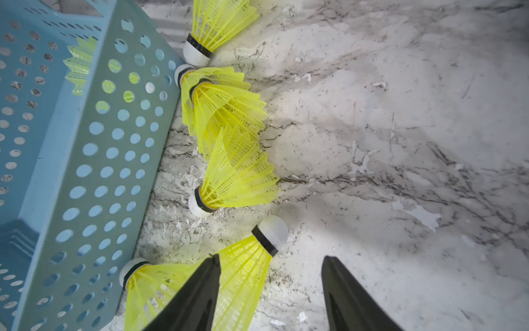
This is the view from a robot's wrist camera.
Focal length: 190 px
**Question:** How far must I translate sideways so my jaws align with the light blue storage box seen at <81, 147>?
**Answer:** Roughly 12.9 cm to the left.

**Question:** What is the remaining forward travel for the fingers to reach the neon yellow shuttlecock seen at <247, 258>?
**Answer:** 3.2 cm or so.

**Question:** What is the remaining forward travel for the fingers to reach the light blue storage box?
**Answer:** Roughly 5.6 cm ahead of the tips.

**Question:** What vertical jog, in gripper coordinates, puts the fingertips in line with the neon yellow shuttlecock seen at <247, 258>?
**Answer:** Move 3.2 cm down.

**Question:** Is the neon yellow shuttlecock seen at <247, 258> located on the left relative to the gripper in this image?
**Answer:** yes

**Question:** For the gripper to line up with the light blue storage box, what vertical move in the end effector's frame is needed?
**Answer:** The light blue storage box is 4.0 cm up.

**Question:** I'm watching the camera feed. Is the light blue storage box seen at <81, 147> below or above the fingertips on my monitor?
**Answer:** The light blue storage box seen at <81, 147> appears above the fingertips in the camera image.

